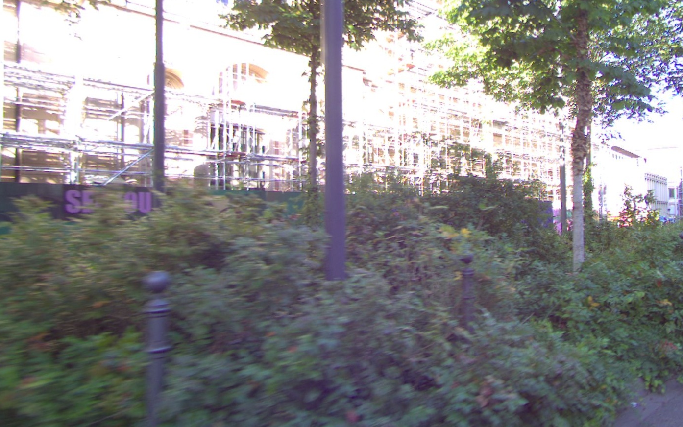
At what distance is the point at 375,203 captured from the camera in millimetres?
6948

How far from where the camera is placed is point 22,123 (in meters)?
17.7

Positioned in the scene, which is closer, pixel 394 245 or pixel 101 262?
pixel 101 262

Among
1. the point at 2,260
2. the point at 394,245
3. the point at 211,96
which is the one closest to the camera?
the point at 2,260

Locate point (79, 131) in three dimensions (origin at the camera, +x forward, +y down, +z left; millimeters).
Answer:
(15492, -2448, 8146)

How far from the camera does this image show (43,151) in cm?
1805

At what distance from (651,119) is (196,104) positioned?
718 inches

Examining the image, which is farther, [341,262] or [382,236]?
[382,236]

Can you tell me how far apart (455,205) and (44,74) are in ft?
49.4

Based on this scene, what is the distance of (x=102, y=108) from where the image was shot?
714 inches

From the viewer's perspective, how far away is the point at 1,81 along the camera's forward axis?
47.8ft

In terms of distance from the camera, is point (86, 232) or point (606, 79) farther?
point (606, 79)

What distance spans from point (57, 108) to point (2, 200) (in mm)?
12468

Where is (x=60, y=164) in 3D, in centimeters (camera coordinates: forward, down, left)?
(1800, -170, 1008)

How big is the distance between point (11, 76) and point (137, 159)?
4672 millimetres

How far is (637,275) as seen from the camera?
196 inches

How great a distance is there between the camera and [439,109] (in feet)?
89.1

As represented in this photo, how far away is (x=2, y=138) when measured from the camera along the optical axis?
16.0 meters

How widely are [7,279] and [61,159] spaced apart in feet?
55.0

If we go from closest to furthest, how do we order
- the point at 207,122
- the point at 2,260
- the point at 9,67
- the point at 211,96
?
the point at 2,260 → the point at 9,67 → the point at 211,96 → the point at 207,122

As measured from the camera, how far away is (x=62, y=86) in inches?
696

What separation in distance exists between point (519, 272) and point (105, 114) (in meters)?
16.9

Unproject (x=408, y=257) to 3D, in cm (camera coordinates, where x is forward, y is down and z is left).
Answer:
(463, 41, -65)
